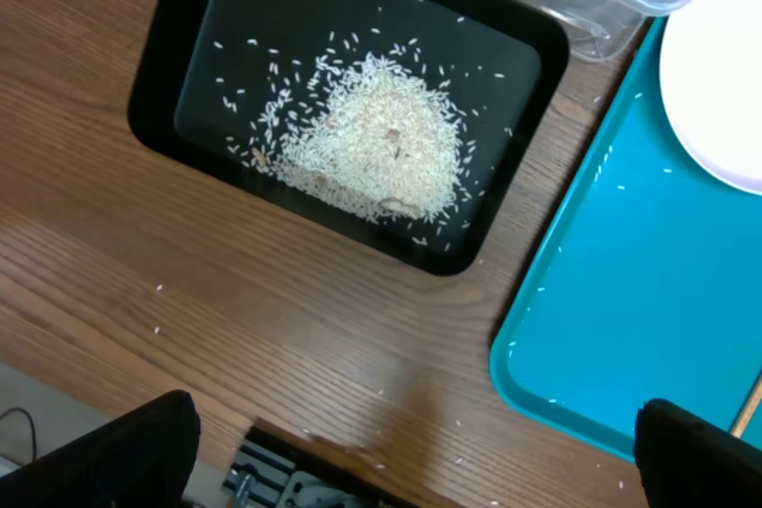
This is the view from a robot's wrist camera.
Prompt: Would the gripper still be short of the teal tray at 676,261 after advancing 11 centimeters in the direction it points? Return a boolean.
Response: true

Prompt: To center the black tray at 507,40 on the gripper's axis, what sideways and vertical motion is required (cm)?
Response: 6.3 centimeters to the right / 6.7 centimeters up

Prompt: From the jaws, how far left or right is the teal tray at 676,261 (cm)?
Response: 19.7 centimeters to the right

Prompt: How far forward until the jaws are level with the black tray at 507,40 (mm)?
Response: 290 millimeters

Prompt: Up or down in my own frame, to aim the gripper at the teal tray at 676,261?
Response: down

